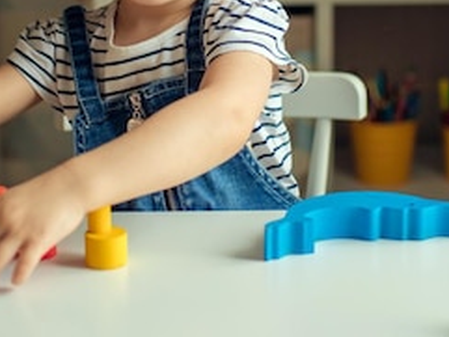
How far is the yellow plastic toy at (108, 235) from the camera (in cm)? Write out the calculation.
Endpoints: (106, 206), (106, 270)
Real span ≈ 4.2 cm
Span in the image = 270 - 206 = 64 px
Focal length ≈ 1060 px
Depth = focal length × real span / span in the image = 1060 × 4.2 / 64 = 69.6 cm
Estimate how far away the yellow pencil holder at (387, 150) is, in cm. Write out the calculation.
Endpoints: (383, 122), (383, 188)
Real span ≈ 12.7 cm
Span in the image = 188 - 122 = 66 px
Depth = focal length × real span / span in the image = 1060 × 12.7 / 66 = 204.0 cm
